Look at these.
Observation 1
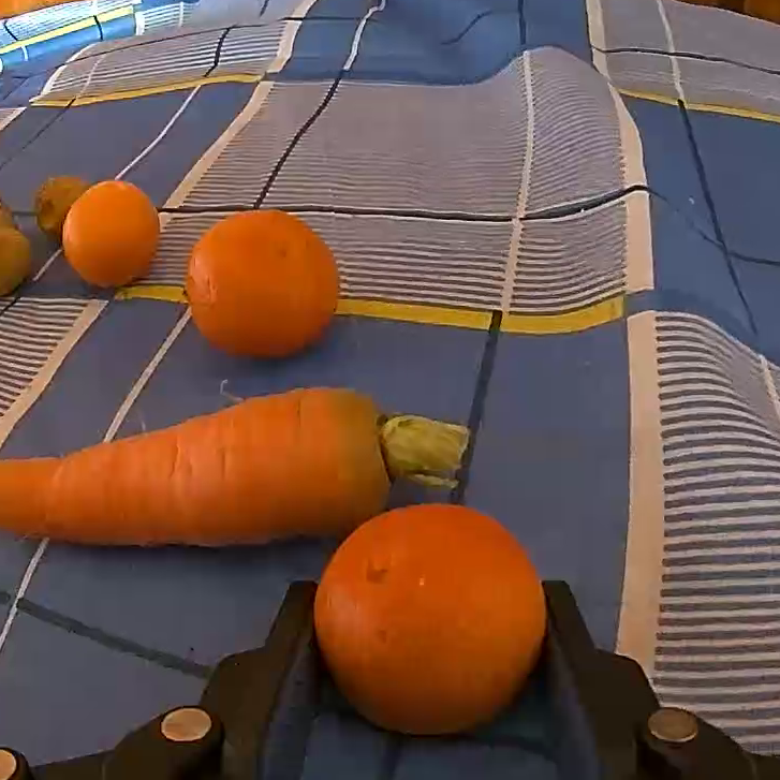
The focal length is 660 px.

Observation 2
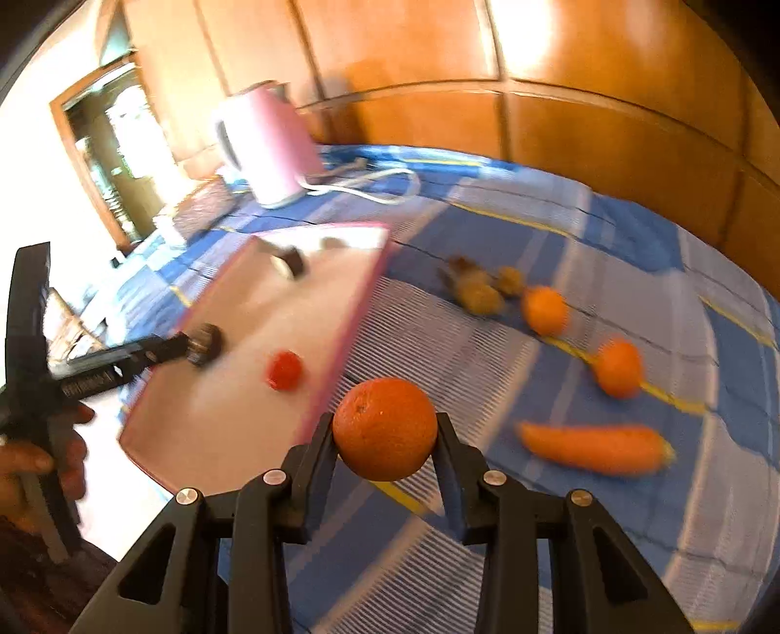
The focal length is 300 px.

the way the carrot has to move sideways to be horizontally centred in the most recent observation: left.
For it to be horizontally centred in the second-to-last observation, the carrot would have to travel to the right.
